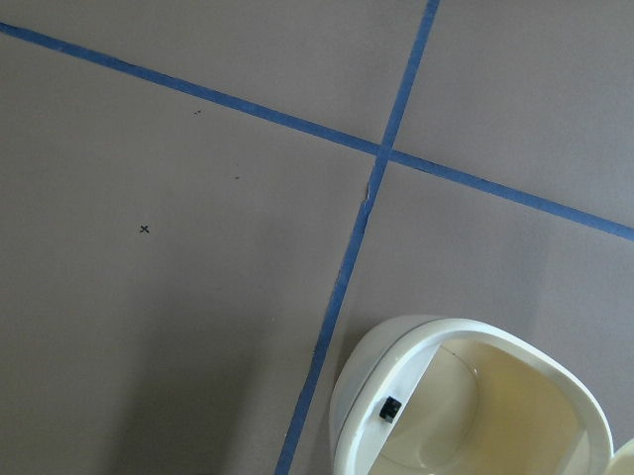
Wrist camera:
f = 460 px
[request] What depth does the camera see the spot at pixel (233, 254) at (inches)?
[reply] It's roughly 14.9 in from the lens.
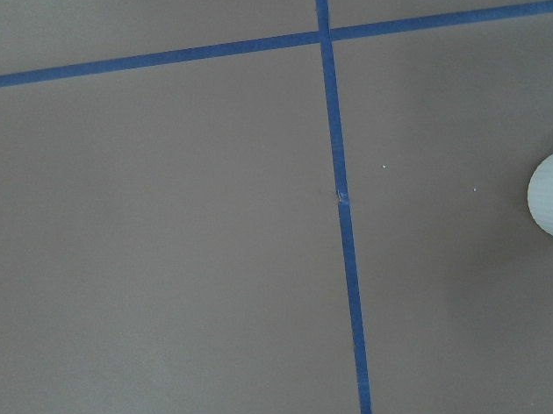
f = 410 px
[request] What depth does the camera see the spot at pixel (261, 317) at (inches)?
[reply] It's roughly 14.1 in from the lens.
